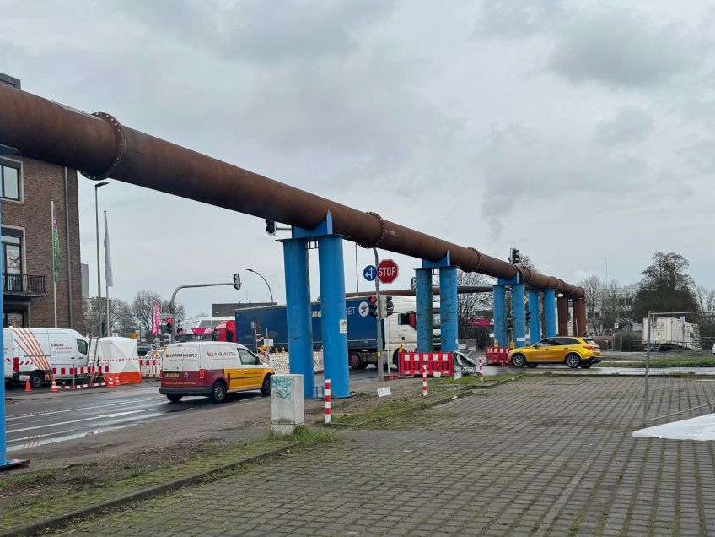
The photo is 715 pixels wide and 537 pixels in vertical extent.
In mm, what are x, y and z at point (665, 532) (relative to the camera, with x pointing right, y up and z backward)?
(2476, -2117, -6408)

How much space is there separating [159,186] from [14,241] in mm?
29169

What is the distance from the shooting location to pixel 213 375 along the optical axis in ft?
73.0

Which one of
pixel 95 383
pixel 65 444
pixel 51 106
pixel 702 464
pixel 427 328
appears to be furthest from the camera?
pixel 95 383

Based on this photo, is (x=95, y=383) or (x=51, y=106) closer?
(x=51, y=106)

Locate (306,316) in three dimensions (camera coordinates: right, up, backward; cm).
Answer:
(-128, -119, -1997)

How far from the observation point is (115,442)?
13739mm

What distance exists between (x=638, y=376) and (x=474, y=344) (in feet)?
121

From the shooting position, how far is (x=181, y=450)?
11.5 metres

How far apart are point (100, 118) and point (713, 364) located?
74.1 ft

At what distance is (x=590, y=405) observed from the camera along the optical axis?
16870mm

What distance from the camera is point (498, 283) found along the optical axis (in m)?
38.3

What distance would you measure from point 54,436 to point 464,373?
16.8 meters

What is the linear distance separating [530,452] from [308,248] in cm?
1096

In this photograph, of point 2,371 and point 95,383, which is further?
point 95,383

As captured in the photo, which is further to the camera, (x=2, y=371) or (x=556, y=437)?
(x=556, y=437)

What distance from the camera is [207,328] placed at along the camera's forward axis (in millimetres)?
69388

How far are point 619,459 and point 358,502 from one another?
389cm

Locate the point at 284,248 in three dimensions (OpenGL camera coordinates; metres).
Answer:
(-1.86, 0.51, -20.36)

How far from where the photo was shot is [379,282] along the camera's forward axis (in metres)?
24.4

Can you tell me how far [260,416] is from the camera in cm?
1674

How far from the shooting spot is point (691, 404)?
16337 millimetres

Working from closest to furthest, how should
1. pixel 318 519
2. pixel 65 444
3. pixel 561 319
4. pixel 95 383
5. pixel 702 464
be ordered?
pixel 318 519
pixel 702 464
pixel 65 444
pixel 95 383
pixel 561 319
